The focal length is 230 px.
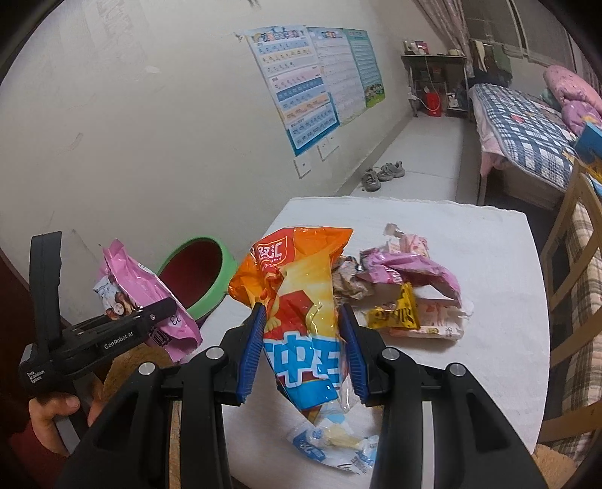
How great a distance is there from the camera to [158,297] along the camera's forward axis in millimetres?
202

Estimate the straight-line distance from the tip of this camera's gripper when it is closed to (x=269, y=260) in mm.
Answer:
45

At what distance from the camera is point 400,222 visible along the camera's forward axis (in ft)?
1.25

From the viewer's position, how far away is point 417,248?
11.48 inches

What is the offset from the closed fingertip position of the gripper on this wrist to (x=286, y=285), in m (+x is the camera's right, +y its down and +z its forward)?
(-0.010, -0.019, -0.004)

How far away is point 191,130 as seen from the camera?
1.775 feet

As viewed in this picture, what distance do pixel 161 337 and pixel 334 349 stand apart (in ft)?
0.61

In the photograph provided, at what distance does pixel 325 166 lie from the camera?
3.450 feet

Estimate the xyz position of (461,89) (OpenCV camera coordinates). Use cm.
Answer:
(163.2, -168.7, 147.7)

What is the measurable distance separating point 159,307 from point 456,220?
1.469 ft

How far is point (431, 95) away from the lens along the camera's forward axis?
1.68 m

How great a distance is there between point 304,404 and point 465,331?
0.24 meters

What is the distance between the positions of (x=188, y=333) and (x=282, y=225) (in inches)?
12.65

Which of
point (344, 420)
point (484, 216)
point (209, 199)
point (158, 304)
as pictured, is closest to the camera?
point (158, 304)

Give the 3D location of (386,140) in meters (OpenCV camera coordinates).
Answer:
(0.642, -0.853, 1.516)

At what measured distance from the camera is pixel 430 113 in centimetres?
182.1

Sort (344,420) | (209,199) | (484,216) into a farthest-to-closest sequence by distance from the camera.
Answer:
(209,199) > (484,216) > (344,420)

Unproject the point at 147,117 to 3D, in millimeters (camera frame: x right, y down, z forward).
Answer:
(-407, -358, 428)

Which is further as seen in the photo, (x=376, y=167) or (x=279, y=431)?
(x=376, y=167)

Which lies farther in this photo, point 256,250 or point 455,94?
point 455,94

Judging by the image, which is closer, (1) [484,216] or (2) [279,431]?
(2) [279,431]

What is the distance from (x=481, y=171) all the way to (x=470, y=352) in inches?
22.47

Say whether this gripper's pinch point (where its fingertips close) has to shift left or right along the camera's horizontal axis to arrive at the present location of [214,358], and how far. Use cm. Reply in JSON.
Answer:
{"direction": "left", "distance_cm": 3.3}

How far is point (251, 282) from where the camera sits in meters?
0.15

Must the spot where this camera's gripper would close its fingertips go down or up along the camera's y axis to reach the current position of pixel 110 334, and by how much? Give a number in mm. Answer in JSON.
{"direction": "down", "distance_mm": 18}

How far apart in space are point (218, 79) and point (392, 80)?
5.462ft

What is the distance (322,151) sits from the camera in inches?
39.77
